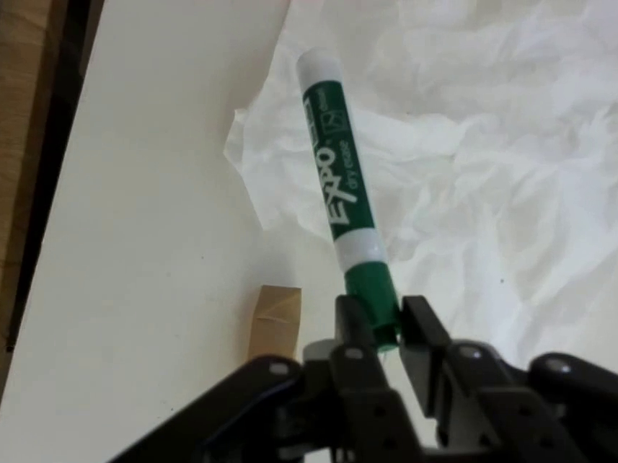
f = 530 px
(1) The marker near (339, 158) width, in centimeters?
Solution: 1.6
